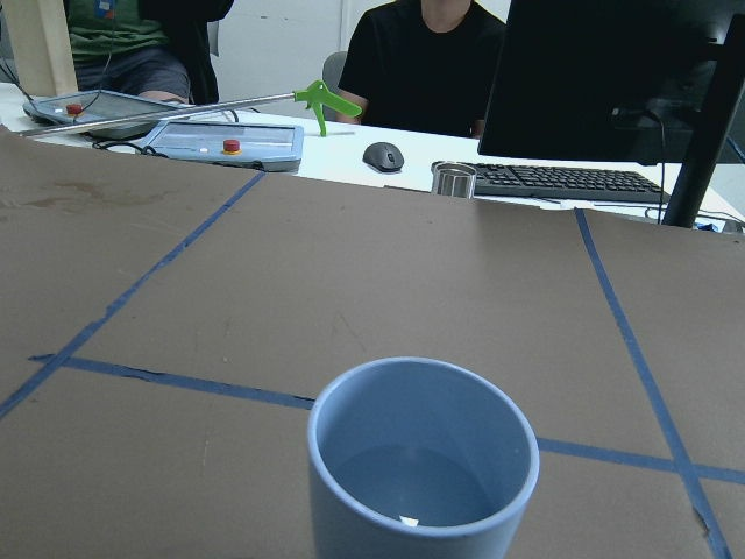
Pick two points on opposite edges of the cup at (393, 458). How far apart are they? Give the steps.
Actual span ≈ 7.4 cm
Endpoints: (310, 458), (538, 458)
Span in the image = 538 − 310 = 228 px
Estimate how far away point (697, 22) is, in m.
0.676
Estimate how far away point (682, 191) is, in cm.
71.5
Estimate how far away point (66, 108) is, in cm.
108.8
